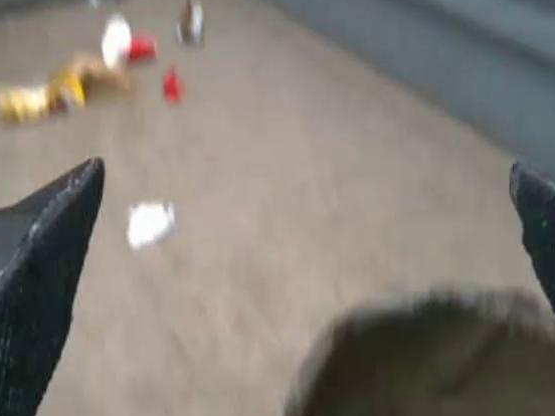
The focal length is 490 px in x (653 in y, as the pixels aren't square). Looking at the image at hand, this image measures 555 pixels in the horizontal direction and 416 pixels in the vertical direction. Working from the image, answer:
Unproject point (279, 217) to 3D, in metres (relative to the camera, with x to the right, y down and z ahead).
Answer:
(0.003, 0.012, 0.868)

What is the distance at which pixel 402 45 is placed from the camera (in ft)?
3.888

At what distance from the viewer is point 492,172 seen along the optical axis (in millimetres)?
991

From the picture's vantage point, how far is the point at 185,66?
1.246 m

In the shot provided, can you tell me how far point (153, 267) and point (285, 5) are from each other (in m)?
0.937

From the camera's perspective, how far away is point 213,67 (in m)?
1.253

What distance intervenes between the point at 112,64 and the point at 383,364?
1.032m

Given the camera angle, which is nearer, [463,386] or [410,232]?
[463,386]

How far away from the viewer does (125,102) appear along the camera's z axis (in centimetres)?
111.4

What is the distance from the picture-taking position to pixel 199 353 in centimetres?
66.5

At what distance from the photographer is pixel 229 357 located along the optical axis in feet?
2.191

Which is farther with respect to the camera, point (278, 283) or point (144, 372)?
point (278, 283)

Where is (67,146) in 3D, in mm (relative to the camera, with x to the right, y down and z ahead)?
(-426, -94, 983)

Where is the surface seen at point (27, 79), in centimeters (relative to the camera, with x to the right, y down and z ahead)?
(-60.9, -23.4, 116.6)

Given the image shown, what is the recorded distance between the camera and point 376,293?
30.06 inches

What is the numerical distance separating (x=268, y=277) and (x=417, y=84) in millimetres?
617

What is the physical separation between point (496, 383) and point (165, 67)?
3.359 feet

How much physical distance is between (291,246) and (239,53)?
623 mm

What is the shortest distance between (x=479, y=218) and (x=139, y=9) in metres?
1.101

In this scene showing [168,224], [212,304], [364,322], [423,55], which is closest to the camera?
[364,322]

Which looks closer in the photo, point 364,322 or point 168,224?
point 364,322

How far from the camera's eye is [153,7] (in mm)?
1519

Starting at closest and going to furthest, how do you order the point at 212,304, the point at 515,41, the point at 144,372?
the point at 144,372, the point at 212,304, the point at 515,41
